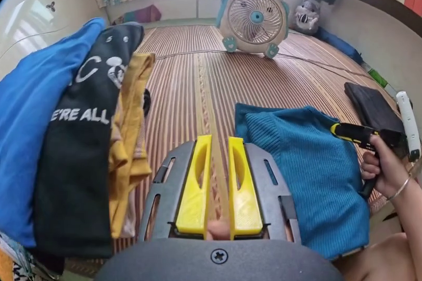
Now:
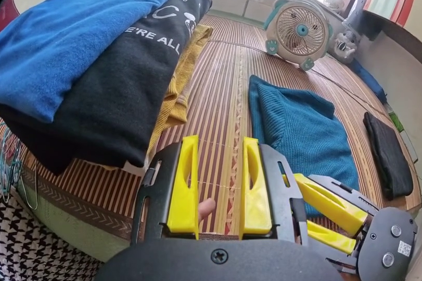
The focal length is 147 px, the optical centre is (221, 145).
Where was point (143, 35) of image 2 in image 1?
[67, 117]
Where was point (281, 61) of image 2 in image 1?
[243, 55]
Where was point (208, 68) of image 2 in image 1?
[167, 92]
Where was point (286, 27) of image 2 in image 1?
[240, 18]
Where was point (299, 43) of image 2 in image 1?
[258, 31]
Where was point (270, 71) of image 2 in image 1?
[234, 73]
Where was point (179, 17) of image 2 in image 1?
[102, 70]
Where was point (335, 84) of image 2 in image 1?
[306, 61]
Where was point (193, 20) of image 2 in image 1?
[119, 64]
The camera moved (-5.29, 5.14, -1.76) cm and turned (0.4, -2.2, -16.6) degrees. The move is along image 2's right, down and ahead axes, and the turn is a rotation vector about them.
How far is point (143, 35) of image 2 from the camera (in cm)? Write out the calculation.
Match in image 1: (67, 117)
Lens distortion: too large to triangulate
Depth by eye ≈ 12.2 cm
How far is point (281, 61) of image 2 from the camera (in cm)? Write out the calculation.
Match in image 1: (243, 55)
Lens distortion: too large to triangulate
Depth by eye ≈ 62.4 cm
